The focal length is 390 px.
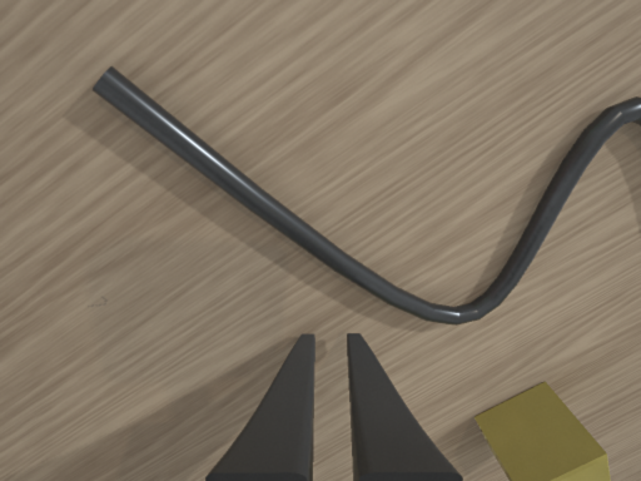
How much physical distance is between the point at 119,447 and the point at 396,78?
0.538ft

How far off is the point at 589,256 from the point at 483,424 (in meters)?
0.093

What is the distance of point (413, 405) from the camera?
0.576 ft

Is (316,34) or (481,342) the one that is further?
(481,342)

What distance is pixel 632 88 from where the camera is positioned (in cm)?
11.6

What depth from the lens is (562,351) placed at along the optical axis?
0.178 meters

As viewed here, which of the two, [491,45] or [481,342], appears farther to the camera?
[481,342]

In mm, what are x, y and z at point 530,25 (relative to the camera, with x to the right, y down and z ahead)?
(54, -56, 100)

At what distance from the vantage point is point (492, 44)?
0.331 feet

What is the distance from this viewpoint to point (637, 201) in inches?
5.50

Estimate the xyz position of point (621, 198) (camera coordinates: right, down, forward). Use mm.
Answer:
(107, -15, 137)

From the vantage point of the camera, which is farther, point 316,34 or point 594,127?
point 594,127

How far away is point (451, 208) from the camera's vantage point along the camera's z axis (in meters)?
0.125

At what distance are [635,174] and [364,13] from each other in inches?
4.37

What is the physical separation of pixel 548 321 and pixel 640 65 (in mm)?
100

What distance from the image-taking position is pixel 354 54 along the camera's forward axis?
9.5cm

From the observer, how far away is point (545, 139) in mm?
119
